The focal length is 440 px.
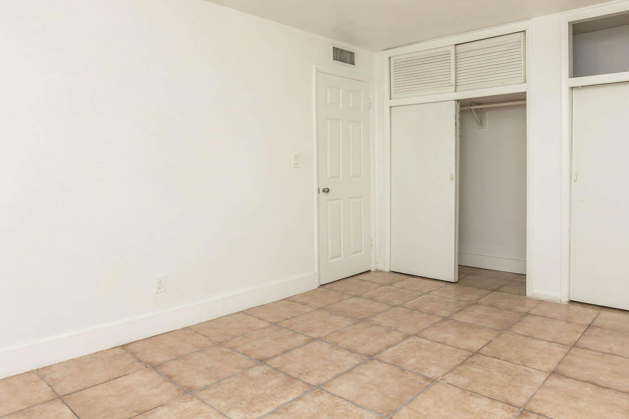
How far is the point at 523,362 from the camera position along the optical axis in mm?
2708

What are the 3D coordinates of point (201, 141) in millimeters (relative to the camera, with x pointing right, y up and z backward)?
(-909, 563, -3644)

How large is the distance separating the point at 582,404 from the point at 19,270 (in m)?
3.33

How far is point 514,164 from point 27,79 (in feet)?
15.2

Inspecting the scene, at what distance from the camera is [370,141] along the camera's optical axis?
5.13 metres

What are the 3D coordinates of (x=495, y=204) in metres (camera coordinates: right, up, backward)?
(2.23, 0.06, -5.17)

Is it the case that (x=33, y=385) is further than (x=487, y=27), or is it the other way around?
(x=487, y=27)

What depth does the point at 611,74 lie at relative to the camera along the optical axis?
11.4ft

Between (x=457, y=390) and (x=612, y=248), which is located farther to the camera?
(x=612, y=248)

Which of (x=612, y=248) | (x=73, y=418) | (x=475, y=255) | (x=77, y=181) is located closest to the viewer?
(x=73, y=418)

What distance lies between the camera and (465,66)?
438 centimetres

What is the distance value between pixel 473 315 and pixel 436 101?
2.31m

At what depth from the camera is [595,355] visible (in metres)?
2.76

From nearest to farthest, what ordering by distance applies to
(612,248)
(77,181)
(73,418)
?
(73,418), (77,181), (612,248)

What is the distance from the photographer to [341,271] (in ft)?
16.1

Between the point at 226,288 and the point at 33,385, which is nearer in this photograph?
the point at 33,385

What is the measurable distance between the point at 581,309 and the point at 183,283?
3391mm

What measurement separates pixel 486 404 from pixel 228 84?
3.07m

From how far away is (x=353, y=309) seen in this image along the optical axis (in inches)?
154

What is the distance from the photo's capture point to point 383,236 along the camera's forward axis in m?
5.25

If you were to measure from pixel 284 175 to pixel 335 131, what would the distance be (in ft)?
2.90

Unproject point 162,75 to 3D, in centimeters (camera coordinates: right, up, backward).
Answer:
(-115, 102, -339)

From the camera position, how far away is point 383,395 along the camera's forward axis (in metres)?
2.39
